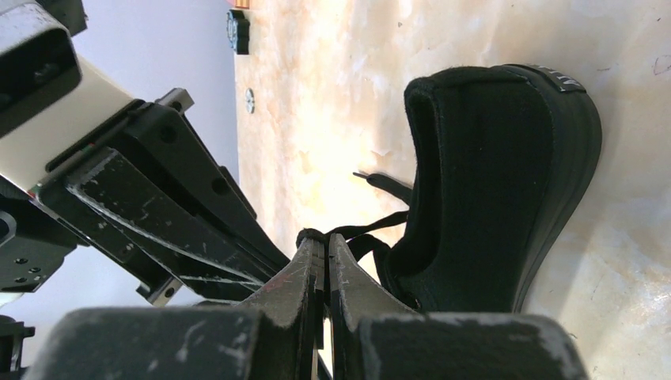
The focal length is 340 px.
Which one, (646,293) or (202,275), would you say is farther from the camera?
(202,275)

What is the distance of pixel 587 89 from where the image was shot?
5.27 inches

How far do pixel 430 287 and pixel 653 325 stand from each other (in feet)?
0.266

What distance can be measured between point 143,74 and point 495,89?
65.1 centimetres

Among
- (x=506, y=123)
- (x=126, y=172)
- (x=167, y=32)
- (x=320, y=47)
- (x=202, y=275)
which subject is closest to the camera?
(x=506, y=123)

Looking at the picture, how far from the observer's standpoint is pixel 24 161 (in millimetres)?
132

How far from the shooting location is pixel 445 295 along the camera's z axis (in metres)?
0.144

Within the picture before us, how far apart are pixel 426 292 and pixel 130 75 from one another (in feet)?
2.126

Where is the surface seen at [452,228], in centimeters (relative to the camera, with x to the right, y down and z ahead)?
(4.4, 1.4, 12.9)

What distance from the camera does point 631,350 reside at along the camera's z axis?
0.134 metres

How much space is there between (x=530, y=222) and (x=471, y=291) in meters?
0.036

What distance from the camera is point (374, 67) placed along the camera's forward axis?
0.253 metres

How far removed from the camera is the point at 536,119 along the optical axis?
11.8cm

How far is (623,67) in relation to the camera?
0.123 m

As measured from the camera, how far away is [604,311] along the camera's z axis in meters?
0.140

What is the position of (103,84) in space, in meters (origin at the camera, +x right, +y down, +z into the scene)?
(-0.102, -0.047, 0.148)

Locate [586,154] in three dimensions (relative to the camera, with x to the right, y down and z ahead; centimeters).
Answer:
(9.3, -1.4, 12.6)

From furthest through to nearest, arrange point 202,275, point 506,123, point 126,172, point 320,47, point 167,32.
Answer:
point 167,32 → point 320,47 → point 202,275 → point 126,172 → point 506,123

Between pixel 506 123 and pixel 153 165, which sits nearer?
pixel 506 123

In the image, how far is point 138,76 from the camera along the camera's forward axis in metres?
0.601

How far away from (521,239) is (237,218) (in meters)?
0.123

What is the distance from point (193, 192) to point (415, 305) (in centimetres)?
11.5
